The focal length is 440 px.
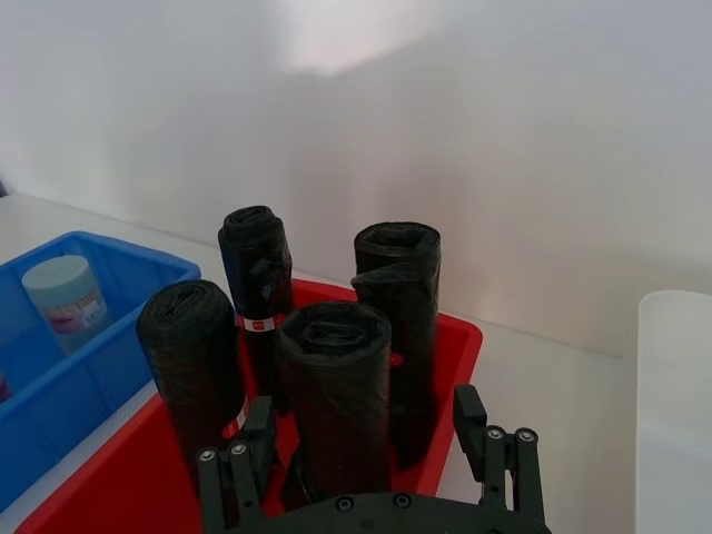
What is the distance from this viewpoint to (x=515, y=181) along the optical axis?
1.121 feet

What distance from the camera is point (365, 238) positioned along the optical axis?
242 mm

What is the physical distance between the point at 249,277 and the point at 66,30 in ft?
1.37

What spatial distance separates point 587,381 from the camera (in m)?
0.36

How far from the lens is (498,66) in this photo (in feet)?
1.00

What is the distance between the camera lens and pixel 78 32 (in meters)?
0.47

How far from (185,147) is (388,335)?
15.72 inches

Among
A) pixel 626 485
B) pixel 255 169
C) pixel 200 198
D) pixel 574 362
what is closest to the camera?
pixel 626 485

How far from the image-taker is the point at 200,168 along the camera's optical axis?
1.606ft

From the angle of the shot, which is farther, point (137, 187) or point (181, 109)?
point (137, 187)

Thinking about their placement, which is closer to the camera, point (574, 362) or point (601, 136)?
point (601, 136)

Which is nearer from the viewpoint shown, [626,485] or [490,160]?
[626,485]

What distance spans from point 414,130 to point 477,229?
0.10 metres

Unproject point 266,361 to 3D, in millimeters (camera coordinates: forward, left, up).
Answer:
(311, 62, -66)

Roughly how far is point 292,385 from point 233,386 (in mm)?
47

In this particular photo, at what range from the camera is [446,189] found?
0.37 m

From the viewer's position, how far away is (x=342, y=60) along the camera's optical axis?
1.162ft

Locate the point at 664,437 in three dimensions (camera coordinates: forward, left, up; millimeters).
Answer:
(309, -221, -121)

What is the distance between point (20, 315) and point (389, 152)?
37.0 centimetres

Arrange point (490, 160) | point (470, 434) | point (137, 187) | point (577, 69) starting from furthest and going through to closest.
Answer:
point (137, 187), point (490, 160), point (577, 69), point (470, 434)

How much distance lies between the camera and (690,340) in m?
0.28

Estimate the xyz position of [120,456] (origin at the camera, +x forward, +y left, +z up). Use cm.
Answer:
(24.3, 13.0, -10.6)

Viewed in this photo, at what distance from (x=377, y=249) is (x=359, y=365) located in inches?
3.12
